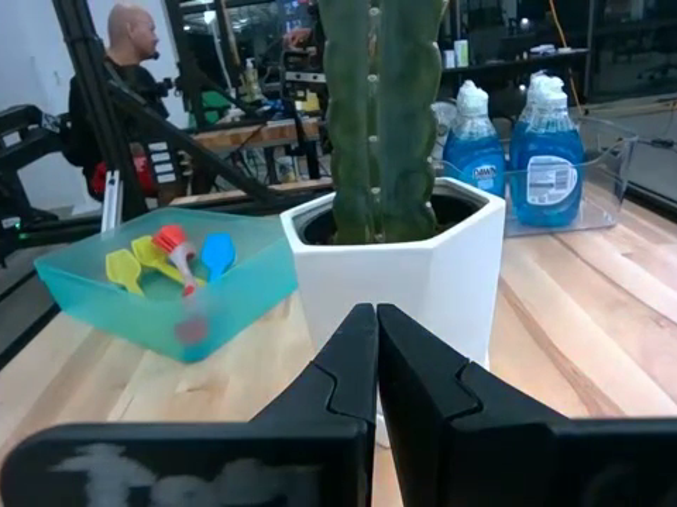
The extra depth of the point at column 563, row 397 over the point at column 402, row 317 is 21.2 centimetres.
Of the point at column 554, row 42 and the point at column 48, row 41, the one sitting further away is the point at column 554, row 42.
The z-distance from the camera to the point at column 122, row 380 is 39.0 centimetres.
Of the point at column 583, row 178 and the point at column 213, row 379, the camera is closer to the point at column 213, row 379.
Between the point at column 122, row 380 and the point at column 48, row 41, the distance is 381.6 centimetres.
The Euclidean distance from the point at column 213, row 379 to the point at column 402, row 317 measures 31.4 centimetres.
